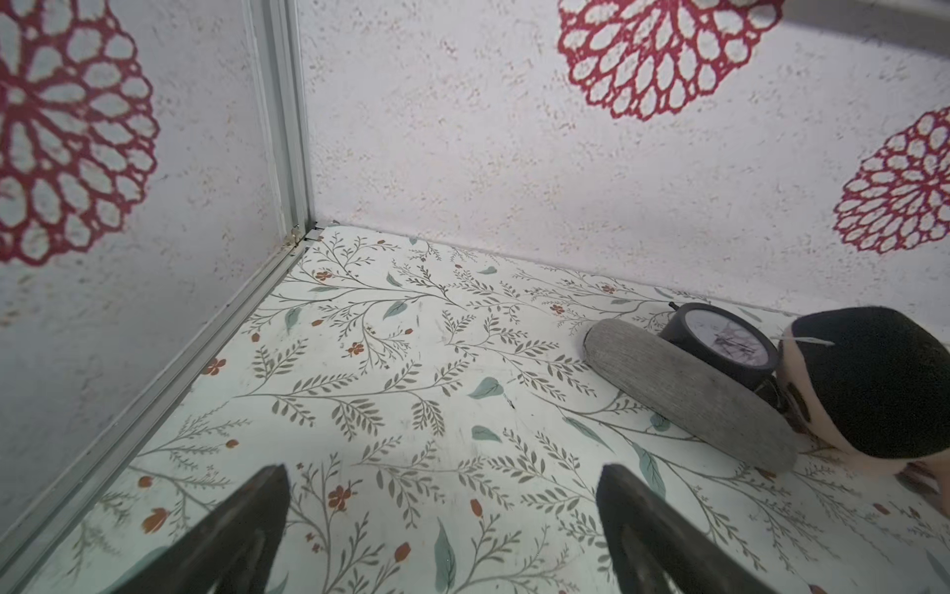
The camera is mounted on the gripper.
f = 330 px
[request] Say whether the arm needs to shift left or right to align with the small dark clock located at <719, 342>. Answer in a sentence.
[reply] To bring the tool in line with the small dark clock located at <719, 342>, nudge it right.
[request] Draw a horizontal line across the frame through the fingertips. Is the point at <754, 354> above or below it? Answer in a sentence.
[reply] The point at <754, 354> appears above the fingertips in the frame.
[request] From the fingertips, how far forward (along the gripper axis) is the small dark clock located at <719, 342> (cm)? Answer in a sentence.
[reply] The fingertips would come level with the small dark clock located at <719, 342> after a forward move of 19.9 centimetres.
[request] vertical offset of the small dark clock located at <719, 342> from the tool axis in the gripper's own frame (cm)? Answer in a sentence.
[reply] For the arm to point straight at the small dark clock located at <719, 342>, its up/down shift in the tool frame is 9.2 centimetres down.
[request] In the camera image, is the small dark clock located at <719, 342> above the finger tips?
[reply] Yes.
